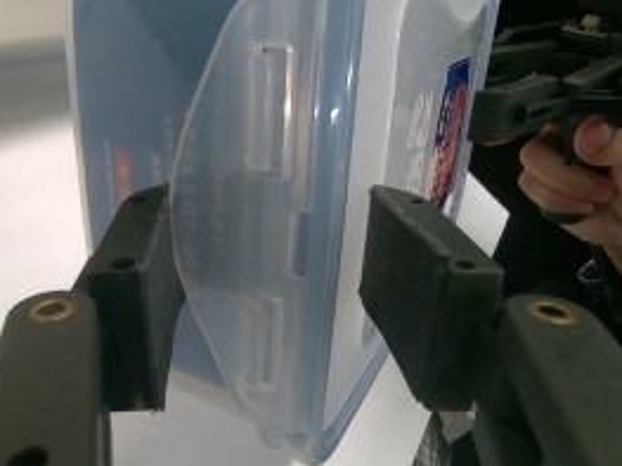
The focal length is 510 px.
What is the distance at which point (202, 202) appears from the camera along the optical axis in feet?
0.384

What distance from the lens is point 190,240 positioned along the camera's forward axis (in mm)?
121

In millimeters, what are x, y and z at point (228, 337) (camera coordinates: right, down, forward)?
(-21, 27, 129)

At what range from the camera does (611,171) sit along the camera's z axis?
29.9 centimetres

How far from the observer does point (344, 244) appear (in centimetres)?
11.9

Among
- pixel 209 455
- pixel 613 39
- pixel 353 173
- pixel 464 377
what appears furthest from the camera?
pixel 613 39

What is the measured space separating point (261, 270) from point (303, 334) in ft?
0.060

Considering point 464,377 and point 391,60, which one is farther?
point 391,60

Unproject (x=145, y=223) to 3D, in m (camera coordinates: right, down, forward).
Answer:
(-0.032, -0.002, 0.095)

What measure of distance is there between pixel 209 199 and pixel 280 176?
0.064 feet

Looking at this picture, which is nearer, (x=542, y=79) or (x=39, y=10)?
(x=542, y=79)

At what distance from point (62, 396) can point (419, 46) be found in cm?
15.3

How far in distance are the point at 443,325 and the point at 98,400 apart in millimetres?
55

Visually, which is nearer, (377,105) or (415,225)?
(415,225)

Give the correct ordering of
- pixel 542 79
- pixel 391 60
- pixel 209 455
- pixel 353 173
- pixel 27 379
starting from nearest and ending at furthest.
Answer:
pixel 27 379, pixel 353 173, pixel 391 60, pixel 209 455, pixel 542 79

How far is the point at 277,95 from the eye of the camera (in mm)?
101

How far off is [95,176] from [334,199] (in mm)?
81

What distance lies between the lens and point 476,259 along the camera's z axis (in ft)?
0.290

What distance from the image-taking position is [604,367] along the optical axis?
70 mm

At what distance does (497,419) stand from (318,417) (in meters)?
0.064

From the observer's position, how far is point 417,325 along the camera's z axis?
9.3 cm

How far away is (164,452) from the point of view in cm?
19.7

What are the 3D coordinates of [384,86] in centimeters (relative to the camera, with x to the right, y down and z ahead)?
(1.9, -3.9, 14.1)
